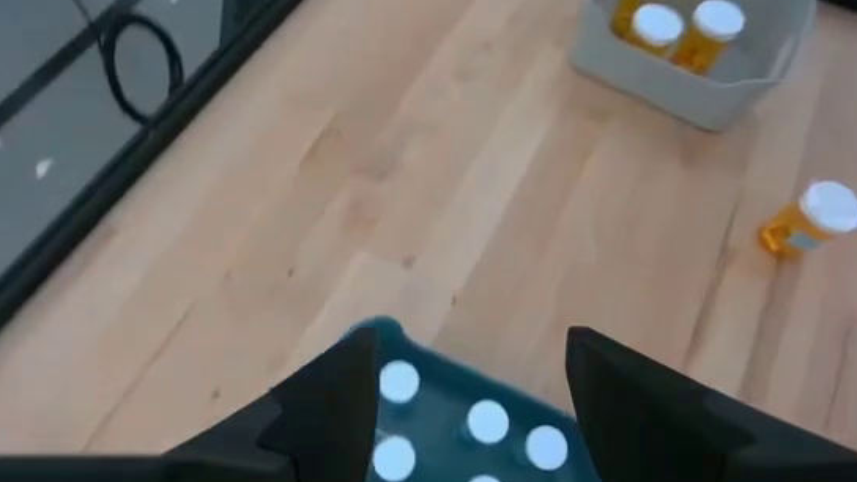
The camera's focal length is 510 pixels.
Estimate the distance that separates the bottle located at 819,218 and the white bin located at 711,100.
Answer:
145 millimetres
